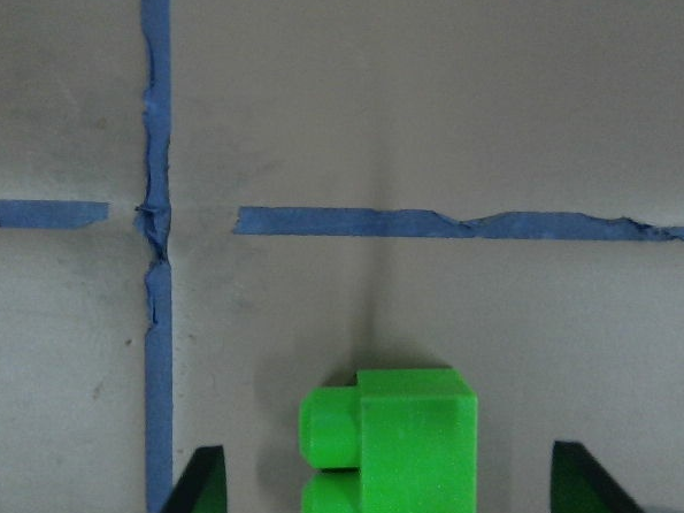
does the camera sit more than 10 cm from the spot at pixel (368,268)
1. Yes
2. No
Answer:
1. Yes
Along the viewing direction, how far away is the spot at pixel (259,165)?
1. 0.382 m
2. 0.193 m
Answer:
2. 0.193 m
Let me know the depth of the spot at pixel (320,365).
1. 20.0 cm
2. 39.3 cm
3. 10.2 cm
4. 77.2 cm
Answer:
1. 20.0 cm
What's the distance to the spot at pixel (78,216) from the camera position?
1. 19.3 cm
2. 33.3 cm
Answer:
1. 19.3 cm
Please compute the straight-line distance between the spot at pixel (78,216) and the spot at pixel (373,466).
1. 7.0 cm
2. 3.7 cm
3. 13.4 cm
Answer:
3. 13.4 cm
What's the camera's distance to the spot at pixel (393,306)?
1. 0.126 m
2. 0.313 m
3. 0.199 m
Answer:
3. 0.199 m
